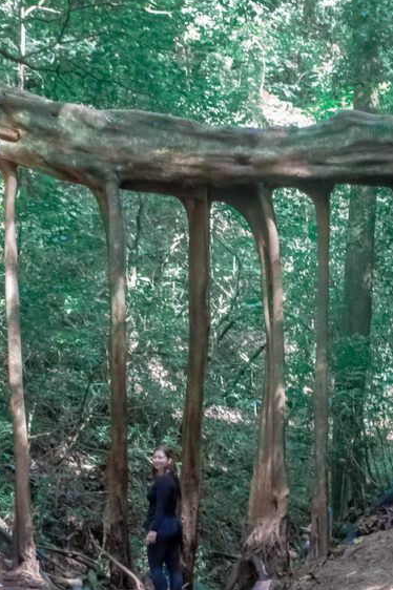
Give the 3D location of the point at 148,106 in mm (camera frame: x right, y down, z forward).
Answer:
(-567, -2247, 12901)

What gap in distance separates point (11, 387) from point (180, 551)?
7.17 feet

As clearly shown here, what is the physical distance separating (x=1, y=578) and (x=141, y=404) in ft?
16.8

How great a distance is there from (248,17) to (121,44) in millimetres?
2578

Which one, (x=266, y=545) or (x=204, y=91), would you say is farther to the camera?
(x=204, y=91)

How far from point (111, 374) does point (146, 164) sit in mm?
2018

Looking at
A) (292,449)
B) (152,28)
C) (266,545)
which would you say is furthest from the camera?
(292,449)

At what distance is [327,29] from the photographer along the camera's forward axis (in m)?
21.7

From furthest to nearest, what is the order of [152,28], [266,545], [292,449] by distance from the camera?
1. [292,449]
2. [152,28]
3. [266,545]

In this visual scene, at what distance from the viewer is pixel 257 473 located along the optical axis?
389 inches

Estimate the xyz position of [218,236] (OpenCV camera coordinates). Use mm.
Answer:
(336, -900, 16562)

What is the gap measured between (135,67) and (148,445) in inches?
197

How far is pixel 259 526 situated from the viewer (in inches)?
383

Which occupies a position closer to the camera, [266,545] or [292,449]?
[266,545]

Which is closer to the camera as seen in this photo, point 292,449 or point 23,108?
point 23,108

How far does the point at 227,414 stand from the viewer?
15.2m

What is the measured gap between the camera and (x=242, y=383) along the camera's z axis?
1540 centimetres

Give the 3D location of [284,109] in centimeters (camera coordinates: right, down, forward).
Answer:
(174, -366, 2123)

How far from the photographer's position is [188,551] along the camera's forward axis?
33.6ft

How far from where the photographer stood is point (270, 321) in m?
10.2

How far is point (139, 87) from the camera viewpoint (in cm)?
1261

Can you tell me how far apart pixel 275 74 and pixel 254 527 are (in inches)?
603

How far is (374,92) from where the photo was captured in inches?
557
